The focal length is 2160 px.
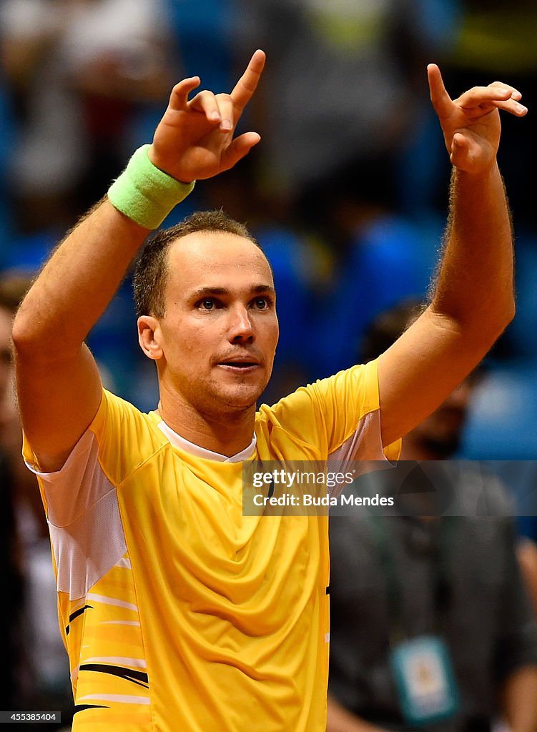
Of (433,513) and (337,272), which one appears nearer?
(433,513)

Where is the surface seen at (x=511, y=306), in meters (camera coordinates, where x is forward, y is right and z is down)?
(5.93, 0.67, -0.16)

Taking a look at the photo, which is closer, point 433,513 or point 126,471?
point 126,471

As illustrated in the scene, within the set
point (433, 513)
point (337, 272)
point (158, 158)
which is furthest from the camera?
point (337, 272)

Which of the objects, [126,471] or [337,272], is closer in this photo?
[126,471]

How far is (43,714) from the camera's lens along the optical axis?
7.67m

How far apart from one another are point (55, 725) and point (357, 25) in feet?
21.2

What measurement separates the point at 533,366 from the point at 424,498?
14.6ft

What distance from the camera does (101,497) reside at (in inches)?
205

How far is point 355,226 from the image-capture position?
1234 centimetres

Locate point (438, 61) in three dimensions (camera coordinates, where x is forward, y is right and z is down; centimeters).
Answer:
(1327, 105, -187)

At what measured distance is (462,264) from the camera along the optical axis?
5.71 meters

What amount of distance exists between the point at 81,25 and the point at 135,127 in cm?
69

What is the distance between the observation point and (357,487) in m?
7.78

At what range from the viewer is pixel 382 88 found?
12977 mm

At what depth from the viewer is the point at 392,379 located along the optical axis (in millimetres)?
5898

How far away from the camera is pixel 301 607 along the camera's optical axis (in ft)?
17.4

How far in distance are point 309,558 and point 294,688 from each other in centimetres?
46

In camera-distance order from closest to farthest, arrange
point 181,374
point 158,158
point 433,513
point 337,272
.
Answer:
point 158,158
point 181,374
point 433,513
point 337,272

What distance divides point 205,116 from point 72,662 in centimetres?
157

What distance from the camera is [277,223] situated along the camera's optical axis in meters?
12.7

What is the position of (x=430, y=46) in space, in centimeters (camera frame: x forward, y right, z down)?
(1334, 100, -197)

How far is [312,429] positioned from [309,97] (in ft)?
23.0
